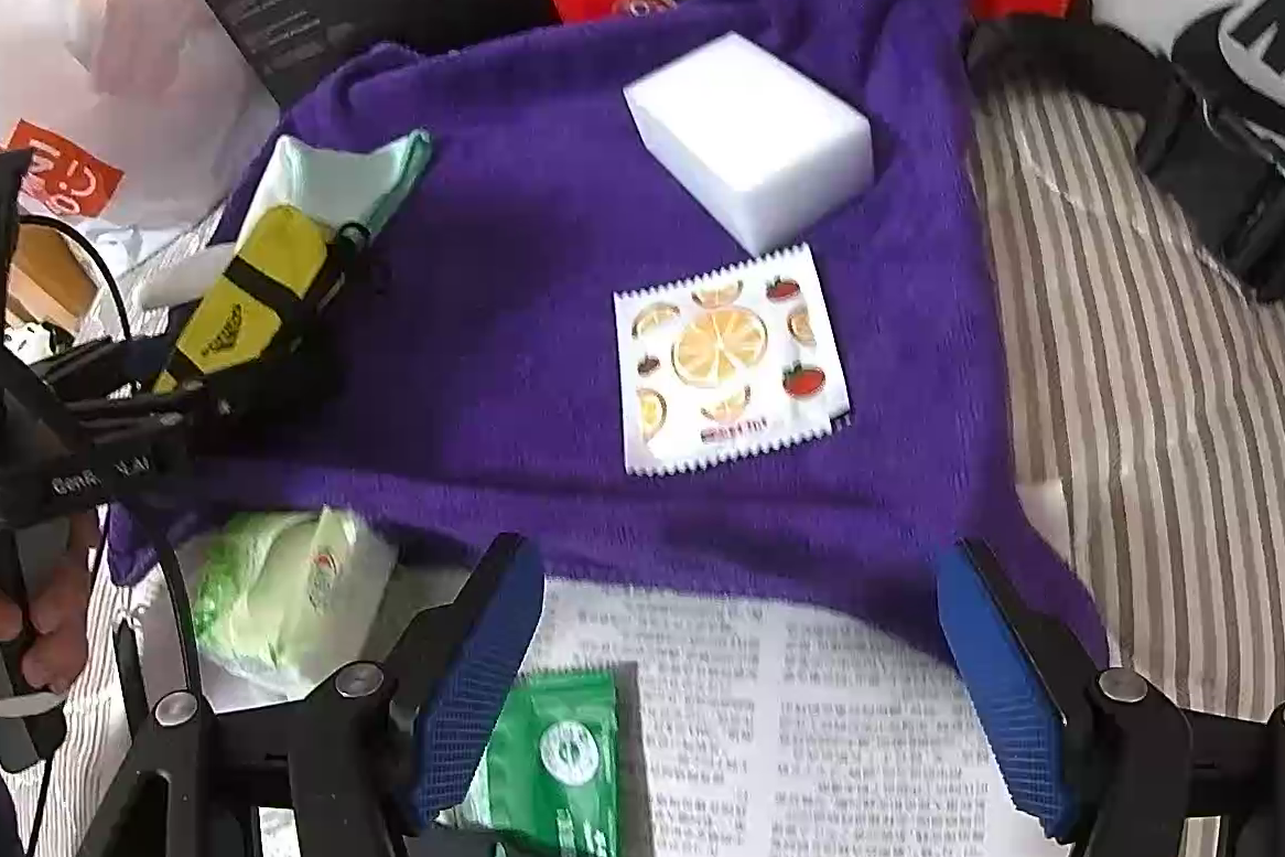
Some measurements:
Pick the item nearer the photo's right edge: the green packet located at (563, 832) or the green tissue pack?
The green packet.
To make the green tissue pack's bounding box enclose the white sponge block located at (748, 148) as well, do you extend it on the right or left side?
Right.
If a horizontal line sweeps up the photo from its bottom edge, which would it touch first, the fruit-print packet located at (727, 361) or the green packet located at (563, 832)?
The green packet.
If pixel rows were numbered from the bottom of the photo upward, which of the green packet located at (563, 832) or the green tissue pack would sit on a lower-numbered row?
The green packet.
